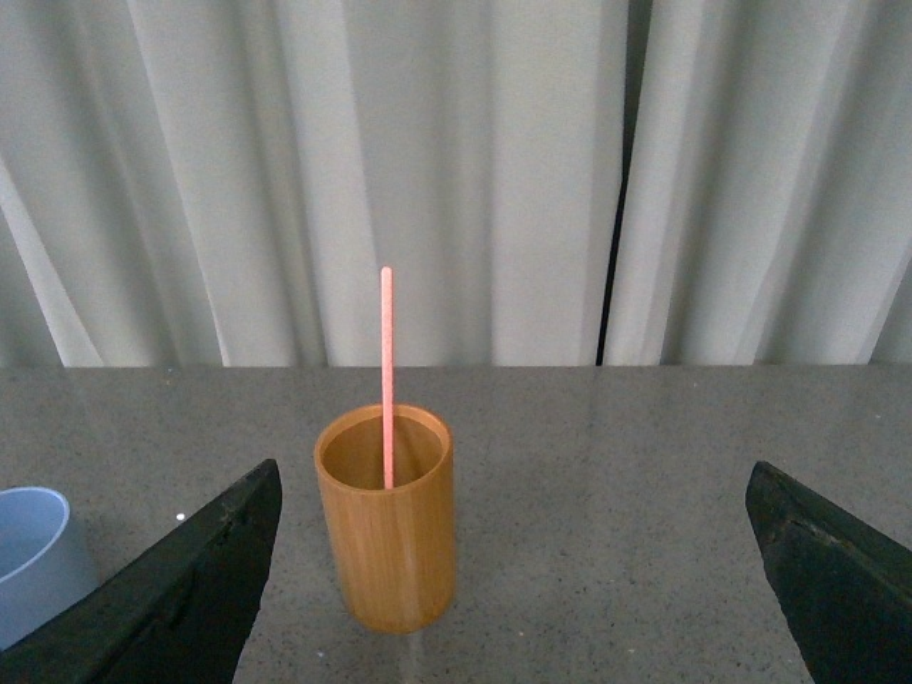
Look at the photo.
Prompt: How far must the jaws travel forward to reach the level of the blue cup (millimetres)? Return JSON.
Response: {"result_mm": 126}

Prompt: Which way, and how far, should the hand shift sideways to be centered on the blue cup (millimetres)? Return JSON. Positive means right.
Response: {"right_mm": -230}

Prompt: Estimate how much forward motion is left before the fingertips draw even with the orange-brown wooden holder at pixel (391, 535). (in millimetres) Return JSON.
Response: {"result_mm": 145}

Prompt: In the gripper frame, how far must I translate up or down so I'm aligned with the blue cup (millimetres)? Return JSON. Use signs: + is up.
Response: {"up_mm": -188}

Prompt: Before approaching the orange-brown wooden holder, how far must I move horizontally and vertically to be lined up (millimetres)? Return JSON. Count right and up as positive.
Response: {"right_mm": -45, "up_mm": -178}

